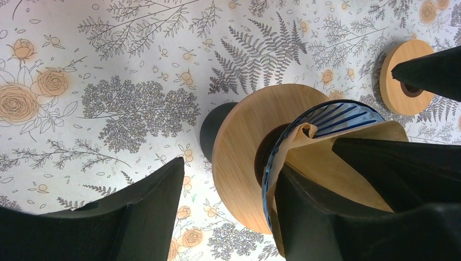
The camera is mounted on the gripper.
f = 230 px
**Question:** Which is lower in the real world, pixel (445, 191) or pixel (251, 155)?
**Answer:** pixel (251, 155)

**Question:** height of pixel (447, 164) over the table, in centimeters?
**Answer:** about 23.5 centimetres

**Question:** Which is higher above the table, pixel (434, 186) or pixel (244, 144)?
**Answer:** pixel (434, 186)

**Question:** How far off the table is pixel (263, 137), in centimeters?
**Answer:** about 14.4 centimetres

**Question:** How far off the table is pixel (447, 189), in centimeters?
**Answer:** about 23.1 centimetres

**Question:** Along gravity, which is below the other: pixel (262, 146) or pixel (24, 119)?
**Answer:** pixel (24, 119)

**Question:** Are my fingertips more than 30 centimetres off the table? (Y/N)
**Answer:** N

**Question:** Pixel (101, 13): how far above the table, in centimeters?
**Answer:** about 0.0 centimetres

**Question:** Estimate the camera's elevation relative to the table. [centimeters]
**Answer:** about 29.7 centimetres

